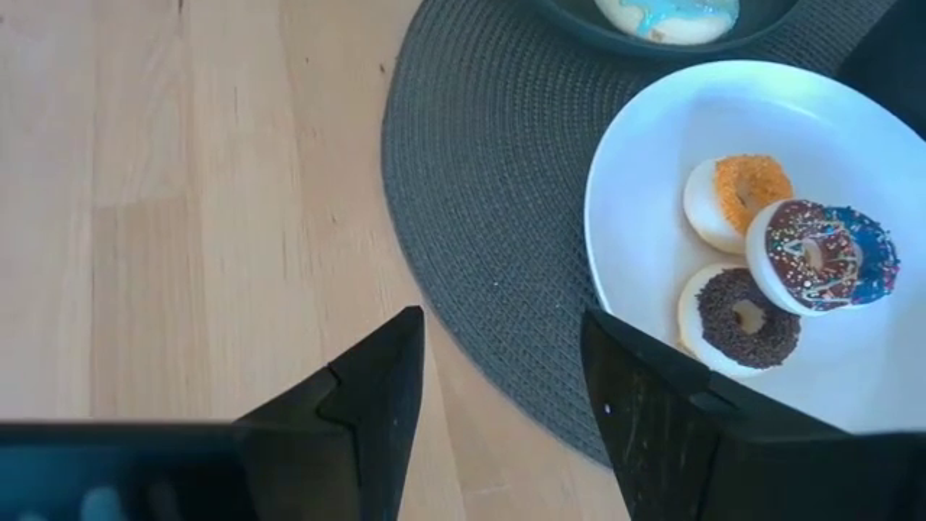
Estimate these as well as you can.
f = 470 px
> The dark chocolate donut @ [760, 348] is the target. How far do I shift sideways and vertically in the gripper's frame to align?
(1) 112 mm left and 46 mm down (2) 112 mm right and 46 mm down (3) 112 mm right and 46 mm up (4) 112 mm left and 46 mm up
2
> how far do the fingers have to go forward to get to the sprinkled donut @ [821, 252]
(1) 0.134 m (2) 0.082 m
2
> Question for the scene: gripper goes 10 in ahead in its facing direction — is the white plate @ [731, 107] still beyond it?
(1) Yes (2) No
2
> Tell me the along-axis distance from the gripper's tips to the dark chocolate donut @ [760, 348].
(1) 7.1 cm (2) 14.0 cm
1
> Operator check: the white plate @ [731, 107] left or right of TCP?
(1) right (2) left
1
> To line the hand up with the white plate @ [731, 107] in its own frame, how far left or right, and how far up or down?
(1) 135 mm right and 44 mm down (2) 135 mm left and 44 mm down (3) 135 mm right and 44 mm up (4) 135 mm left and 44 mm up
3
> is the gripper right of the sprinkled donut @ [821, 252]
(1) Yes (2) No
2
